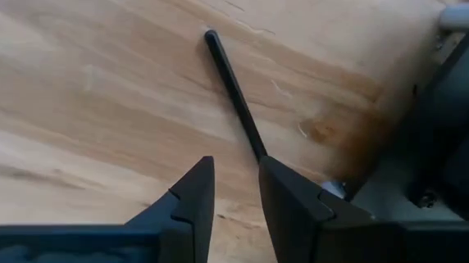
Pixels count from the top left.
Determine how far the end effector tips are from the black frame rail at x=448, y=95.
Answer: 0.098m from the fingertips.
The thin dark paintbrush at x=234, y=95 — how far ahead of the fingertips along the approach axis?
Answer: 0.024m along the approach axis.
How much should the hand move in the plane perpendicular to the gripper's axis to point right at the thin dark paintbrush at x=234, y=95?
Answer: Approximately 0.002m to the left and 0.023m up.
